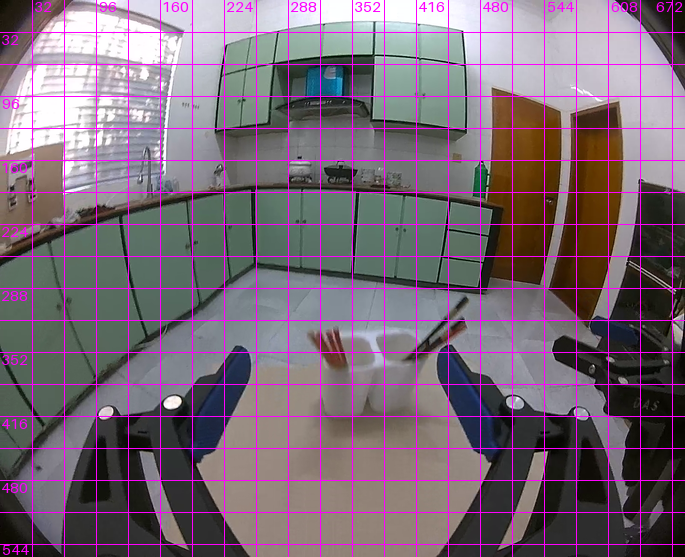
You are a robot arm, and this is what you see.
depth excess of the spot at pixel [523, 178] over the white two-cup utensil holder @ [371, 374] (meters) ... 1.8
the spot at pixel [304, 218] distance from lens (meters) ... 2.2
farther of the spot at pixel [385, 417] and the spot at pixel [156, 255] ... spot at pixel [156, 255]
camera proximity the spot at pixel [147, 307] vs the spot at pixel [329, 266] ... spot at pixel [147, 307]
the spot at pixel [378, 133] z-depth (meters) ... 2.3
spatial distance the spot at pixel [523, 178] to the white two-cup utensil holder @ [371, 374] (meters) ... 2.8
